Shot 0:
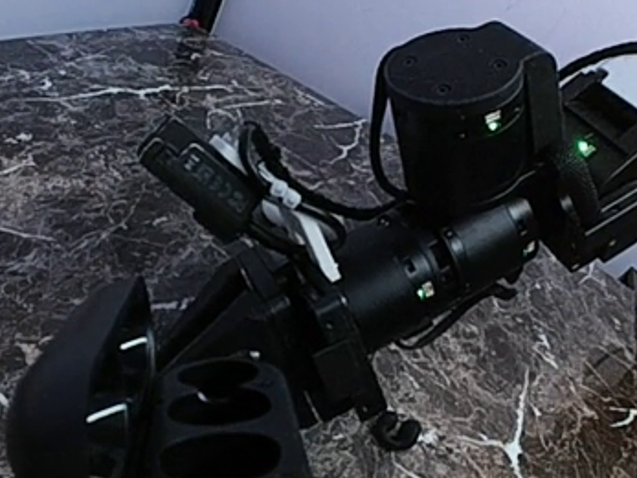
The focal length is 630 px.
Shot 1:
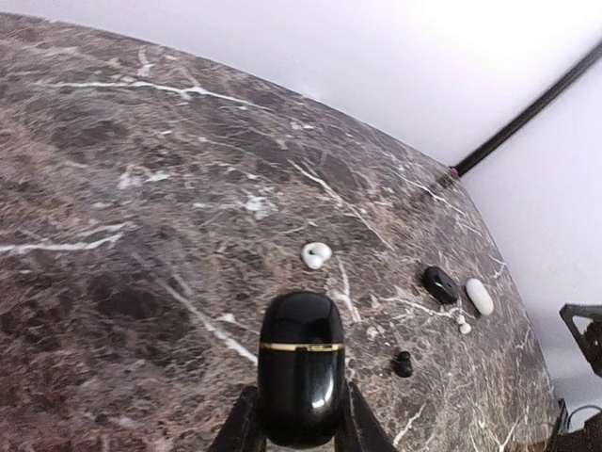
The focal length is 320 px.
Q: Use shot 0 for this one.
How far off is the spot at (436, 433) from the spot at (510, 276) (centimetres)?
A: As the crow flies, the spot at (510, 276) to the spot at (436, 433) is 13.1 cm.
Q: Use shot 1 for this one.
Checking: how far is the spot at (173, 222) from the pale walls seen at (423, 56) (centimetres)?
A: The pale walls seen at (423, 56) lie at a distance from the spot at (173, 222) of about 53.0 cm.
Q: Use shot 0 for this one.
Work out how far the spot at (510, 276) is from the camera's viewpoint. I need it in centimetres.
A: The depth at the spot at (510, 276) is 29.7 cm.
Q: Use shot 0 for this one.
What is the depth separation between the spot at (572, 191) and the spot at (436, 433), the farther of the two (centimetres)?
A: With the spot at (572, 191) set to zero depth, the spot at (436, 433) sits at 10.8 cm.
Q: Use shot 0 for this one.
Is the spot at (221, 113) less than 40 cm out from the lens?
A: Nope
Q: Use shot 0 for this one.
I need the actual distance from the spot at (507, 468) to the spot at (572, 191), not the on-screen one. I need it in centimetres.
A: The straight-line distance between the spot at (507, 468) and the spot at (572, 191) is 19.7 cm.
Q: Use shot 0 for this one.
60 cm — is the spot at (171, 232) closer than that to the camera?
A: Yep
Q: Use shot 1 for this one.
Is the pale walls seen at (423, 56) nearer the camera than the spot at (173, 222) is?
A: Nope
